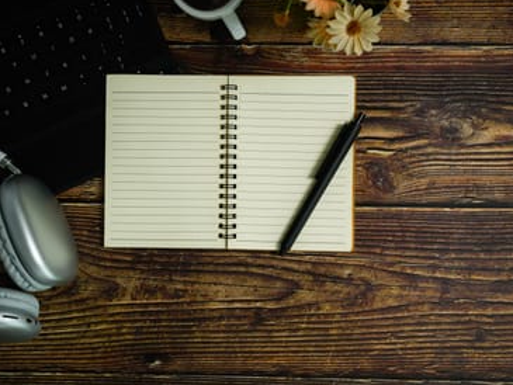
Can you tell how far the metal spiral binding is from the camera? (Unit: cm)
90.2 cm

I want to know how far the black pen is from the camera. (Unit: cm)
88.8 cm

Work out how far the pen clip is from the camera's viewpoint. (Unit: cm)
89.3 cm

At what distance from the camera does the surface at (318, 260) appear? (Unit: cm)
90.6 cm

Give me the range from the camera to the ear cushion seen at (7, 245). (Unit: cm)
81.8 cm

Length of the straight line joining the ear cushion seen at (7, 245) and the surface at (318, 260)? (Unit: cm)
26.0 cm

